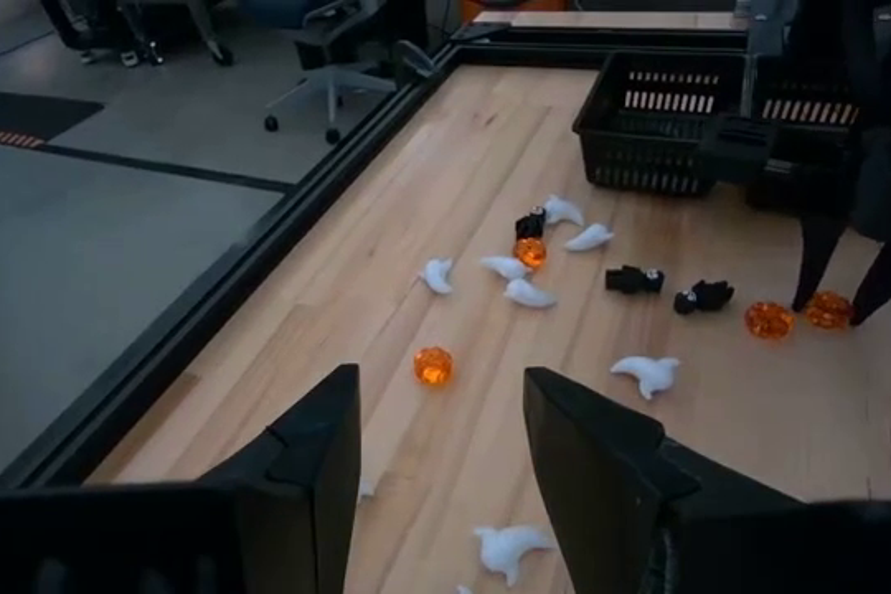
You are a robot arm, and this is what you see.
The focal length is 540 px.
Going by the picture alone, is the white ghost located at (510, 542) up or down from the orange ball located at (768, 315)? One word. Return JSON. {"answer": "down"}
Locate the white ghost first; is the orange ball on its left or right side in the image? Return JSON. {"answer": "right"}
Quick check: if the gripper pushes 0.1 meters straight ahead, do the fingertips go beyond the orange ball? Return JSON. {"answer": false}
